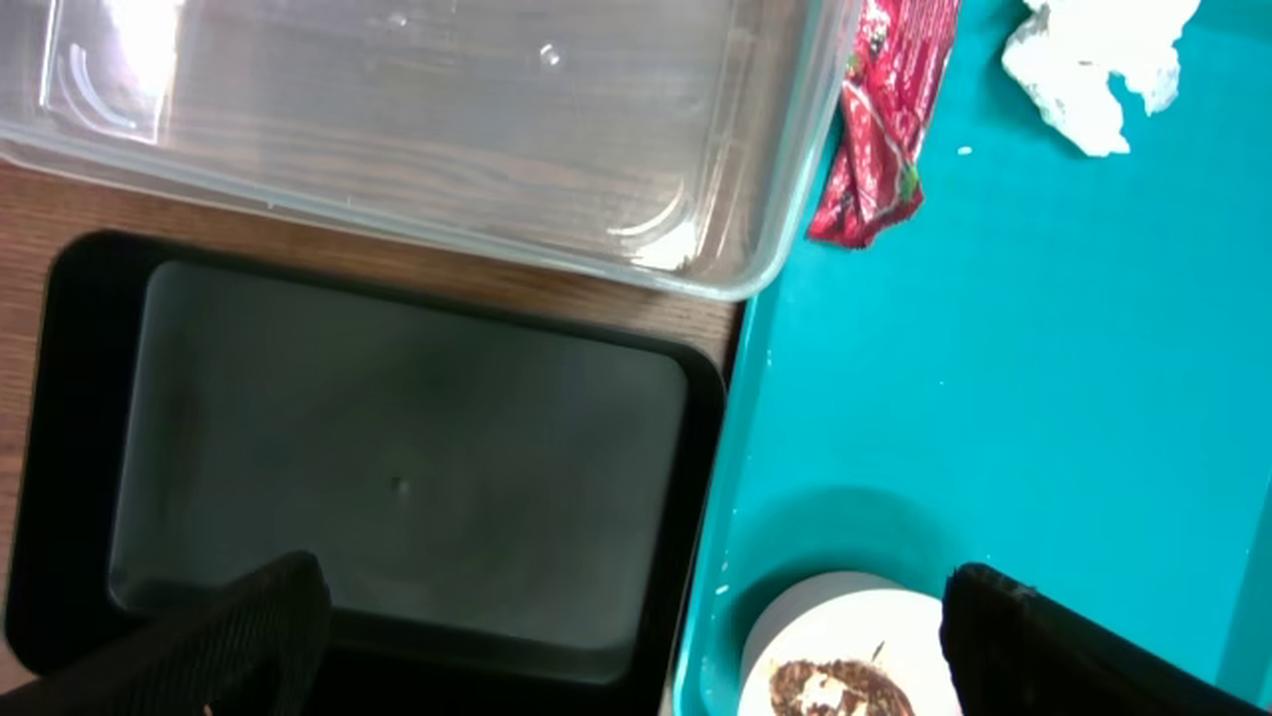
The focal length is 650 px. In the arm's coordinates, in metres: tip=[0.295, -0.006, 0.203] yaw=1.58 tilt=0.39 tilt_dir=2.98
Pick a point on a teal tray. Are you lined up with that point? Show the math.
Teal tray: at (1000, 410)
Where the gripper would land: (604, 396)
Gap right in the picture ≈ 0.194 m
Gap up in the picture ≈ -0.006 m
Picture right, in the arm's axes = (cos(yaw), sin(yaw)) = (cos(1.58), sin(1.58)) = (-0.009, 1.000)
Picture up, in the arm's axes = (-sin(yaw), cos(yaw)) = (-1.000, -0.009)
Move = gap right × picture right + gap up × picture up = 0.194 × (-0.009, 1.000) + (-0.006) × (-1.000, -0.009) = (0.004, 0.194) m
New position = tip + move = (0.295, -0.006) + (0.004, 0.194) = (0.299, 0.188) m
Distance to move = √(0.004² + 0.194²) = 0.194 m
Lined up (within 0.02 m)? 0.194 ≥ 0.02, so no
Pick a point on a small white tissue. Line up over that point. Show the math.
Small white tissue: at (1088, 38)
Where the gripper would land: (604, 396)
Gap right in the picture ≈ 0.202 m
Gap up in the picture ≈ 0.157 m
Picture right, in the arm's axes = (cos(yaw), sin(yaw)) = (cos(1.58), sin(1.58)) = (-0.009, 1.000)
Picture up, in the arm's axes = (-sin(yaw), cos(yaw)) = (-1.000, -0.009)
Move = gap right × picture right + gap up × picture up = 0.202 × (-0.009, 1.000) + 0.157 × (-1.000, -0.009) = (-0.159, 0.201) m
New position = tip + move = (0.295, -0.006) + (-0.159, 0.201) = (0.136, 0.195) m
Distance to move = √((-0.159)² + 0.201²) = 0.256 m
Lined up before moving (within 0.02 m)? 0.256 ≥ 0.02, so no
